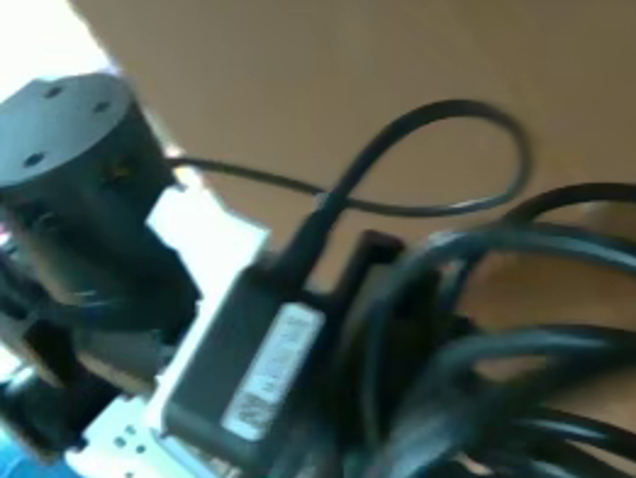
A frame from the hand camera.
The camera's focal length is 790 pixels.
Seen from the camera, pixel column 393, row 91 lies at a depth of 95.7 cm.
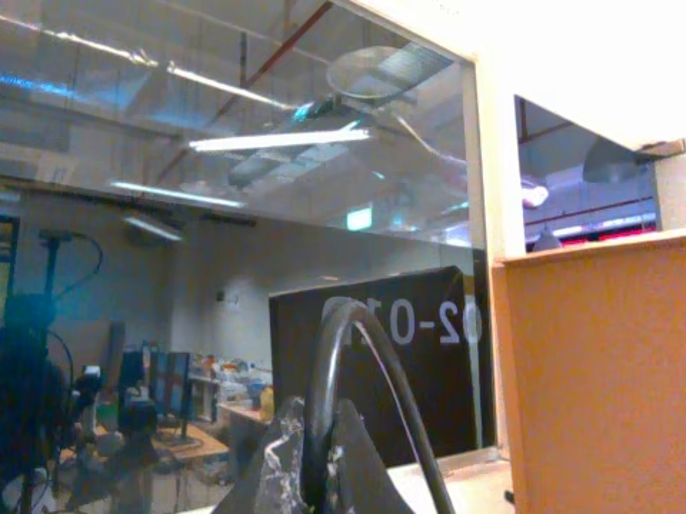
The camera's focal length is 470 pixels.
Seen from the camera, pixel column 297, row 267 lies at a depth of 80.7 cm.
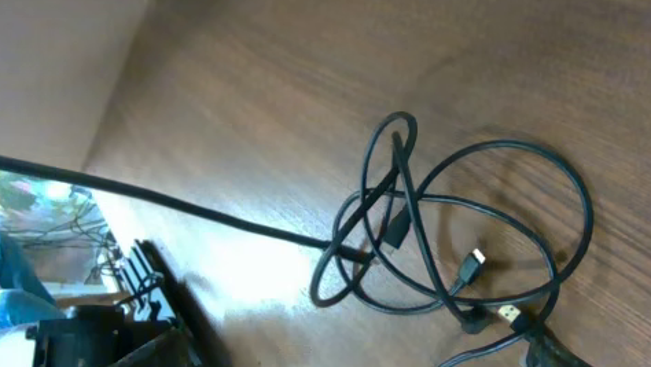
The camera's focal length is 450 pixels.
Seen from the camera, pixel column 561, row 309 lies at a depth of 29.0 cm.
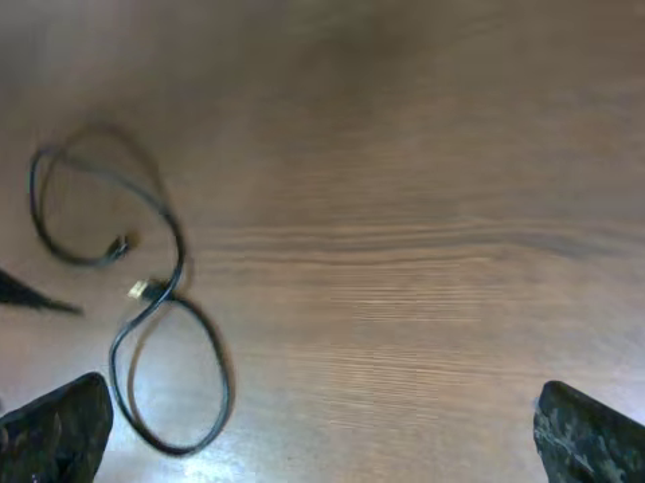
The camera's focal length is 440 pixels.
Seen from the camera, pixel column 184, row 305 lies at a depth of 38.0 cm.
